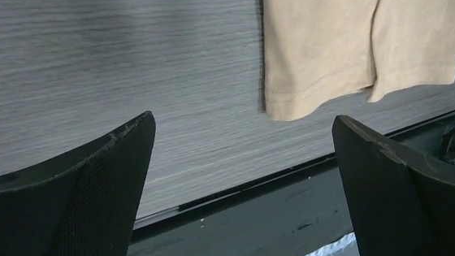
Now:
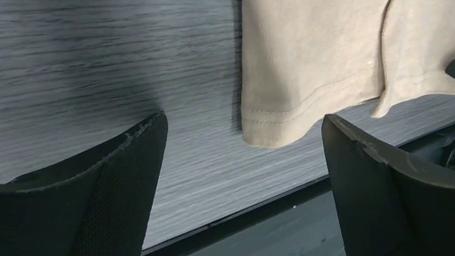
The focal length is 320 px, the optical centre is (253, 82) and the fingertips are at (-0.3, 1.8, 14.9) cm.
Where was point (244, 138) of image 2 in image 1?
[268, 114]
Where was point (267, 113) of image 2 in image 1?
[283, 94]
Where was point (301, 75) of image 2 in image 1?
[308, 67]
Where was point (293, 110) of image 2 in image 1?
[303, 91]
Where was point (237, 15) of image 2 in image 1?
[260, 24]
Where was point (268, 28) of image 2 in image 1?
[281, 33]
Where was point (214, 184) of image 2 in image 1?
[245, 151]
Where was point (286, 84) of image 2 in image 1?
[296, 72]
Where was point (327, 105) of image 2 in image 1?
[330, 90]
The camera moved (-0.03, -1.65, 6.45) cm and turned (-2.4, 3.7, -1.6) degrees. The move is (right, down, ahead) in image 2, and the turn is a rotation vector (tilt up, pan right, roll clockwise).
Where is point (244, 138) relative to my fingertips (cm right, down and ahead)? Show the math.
Same point in image 1: (268, 114)
Lens distortion: small
Without the rotation = (268, 114) rotated by (2.4, -3.7, 1.6) degrees = (247, 101)
Parallax in y = 101 - 138 = -37 px
Pixels from centre = 101 - 82 = 19 px
Depth = (focal length × move down - pixels from centre × move ahead) / parallax = (320 × (-1.65) - 19 × 6.45) / (-37) = (-528 - 122.55) / (-37) = -650.55 / (-37) = 17.6 cm
Right of the camera = (x - centre x) × depth / focal length = (244 - 253) × 17.6 / 320 = -0.5 cm
Down from the camera = (y - centre y) × depth / focal length = (138 - 82) × 17.6 / 320 = 3.1 cm
Offset = (right, down, depth) - fingertips = (-0.5, 3.1, 17.6) - (-0.3, 1.8, 14.9) = (-0.2, 1.3, 2.7) cm
Between the fingers? no
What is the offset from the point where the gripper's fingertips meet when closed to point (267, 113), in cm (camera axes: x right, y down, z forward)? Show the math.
Same point in image 1: (283, 94)
Lens distortion: small
Without the rotation = (283, 94) rotated by (2.4, -3.7, 1.6) degrees = (262, 81)
Parallax in y = 81 - 113 = -32 px
Pixels from centre = 81 - 82 = -1 px
Depth = (focal length × move down - pixels from centre × move ahead) / parallax = (320 × (-1.65) - (-1) × 6.45) / (-32) = (-528 - (-6.45)) / (-32) = -521.55 / (-32) = 16.3 cm
Right of the camera = (x - centre x) × depth / focal length = (267 - 253) × 16.3 / 320 = 0.7 cm
Down from the camera = (y - centre y) × depth / focal length = (113 - 82) × 16.3 / 320 = 1.6 cm
Offset = (right, down, depth) - fingertips = (0.7, 1.6, 16.3) - (-0.3, 1.8, 14.9) = (1.0, -0.2, 1.4) cm
Between the fingers? maybe
